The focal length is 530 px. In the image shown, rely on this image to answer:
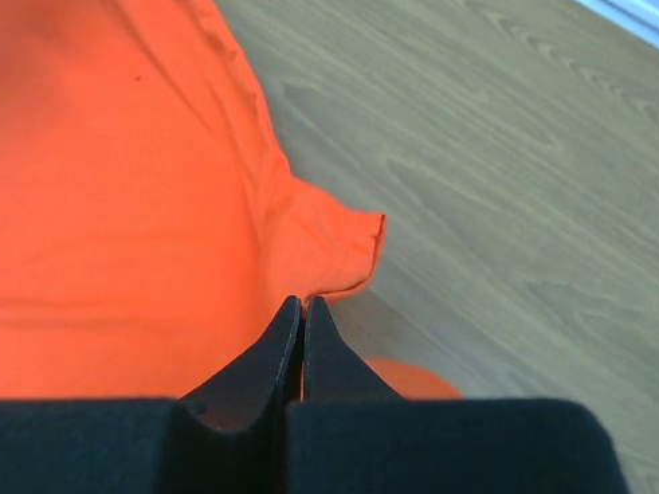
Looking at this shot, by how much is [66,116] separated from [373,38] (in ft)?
0.86

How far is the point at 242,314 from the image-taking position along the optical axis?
360 millimetres

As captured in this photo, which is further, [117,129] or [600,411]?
[117,129]

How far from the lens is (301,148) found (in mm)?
410

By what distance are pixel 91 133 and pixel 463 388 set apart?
337mm

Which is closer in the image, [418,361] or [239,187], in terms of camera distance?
[418,361]

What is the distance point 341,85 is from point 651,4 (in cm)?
28.6

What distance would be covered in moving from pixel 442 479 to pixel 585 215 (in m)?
0.40

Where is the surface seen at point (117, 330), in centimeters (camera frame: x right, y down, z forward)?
(-14.3, 5.7, 35.7)

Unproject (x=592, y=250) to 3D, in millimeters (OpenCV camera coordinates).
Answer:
(187, 2, 376)

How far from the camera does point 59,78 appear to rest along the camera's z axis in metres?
0.44

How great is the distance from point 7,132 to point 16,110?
0.02m

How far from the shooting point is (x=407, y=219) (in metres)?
0.39

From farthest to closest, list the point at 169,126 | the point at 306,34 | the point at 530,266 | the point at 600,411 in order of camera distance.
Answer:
the point at 306,34
the point at 169,126
the point at 530,266
the point at 600,411

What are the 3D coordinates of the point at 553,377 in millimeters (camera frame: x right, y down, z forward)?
(145, 85, 344)

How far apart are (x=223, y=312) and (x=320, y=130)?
0.16 meters

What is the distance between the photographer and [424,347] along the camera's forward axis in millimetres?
353

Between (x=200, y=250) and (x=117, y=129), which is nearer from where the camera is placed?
(x=200, y=250)

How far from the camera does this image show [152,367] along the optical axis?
13.66 inches

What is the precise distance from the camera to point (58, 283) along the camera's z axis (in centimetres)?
37.0

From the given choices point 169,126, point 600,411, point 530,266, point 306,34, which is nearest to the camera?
point 600,411

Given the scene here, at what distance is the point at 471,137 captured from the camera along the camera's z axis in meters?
0.41

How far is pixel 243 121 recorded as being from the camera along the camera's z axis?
40.3cm
